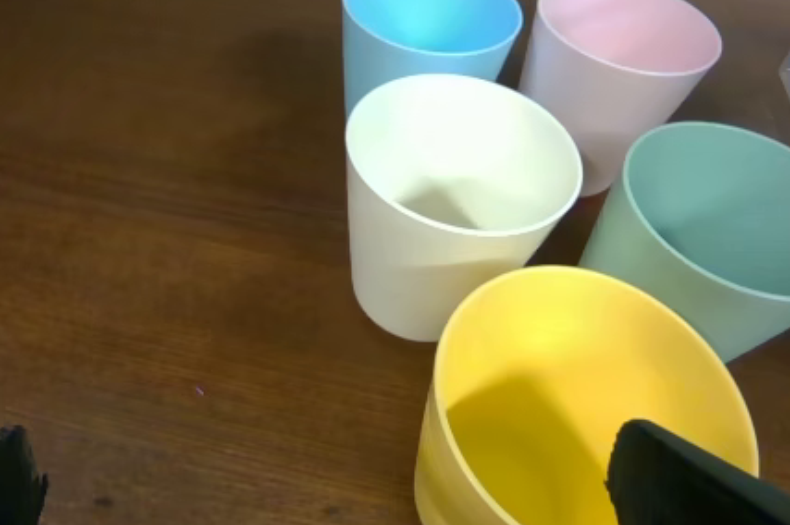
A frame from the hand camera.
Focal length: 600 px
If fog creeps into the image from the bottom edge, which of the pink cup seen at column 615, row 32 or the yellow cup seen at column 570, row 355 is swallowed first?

The yellow cup

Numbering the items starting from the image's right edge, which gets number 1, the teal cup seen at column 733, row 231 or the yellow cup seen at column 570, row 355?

The teal cup

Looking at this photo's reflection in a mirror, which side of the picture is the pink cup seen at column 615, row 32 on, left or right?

Left

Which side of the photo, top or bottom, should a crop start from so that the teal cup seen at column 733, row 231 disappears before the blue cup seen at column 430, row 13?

Bottom

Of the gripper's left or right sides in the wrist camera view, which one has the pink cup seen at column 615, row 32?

Right

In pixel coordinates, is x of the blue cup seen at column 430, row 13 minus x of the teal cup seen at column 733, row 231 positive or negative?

Negative

